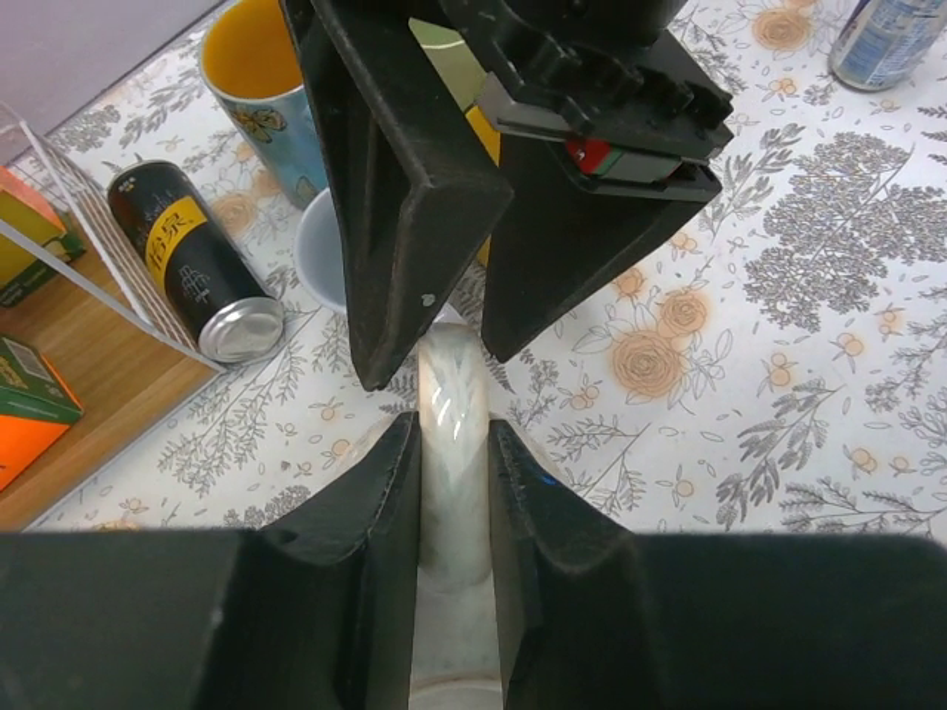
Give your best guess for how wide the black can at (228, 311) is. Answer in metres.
0.051 m, roughly.
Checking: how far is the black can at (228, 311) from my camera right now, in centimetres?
It's 34.1 cm away.
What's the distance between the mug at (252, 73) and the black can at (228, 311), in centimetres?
Roughly 14.7 cm.
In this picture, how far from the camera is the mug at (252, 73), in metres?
The mug at (252, 73) sits about 0.350 m away.
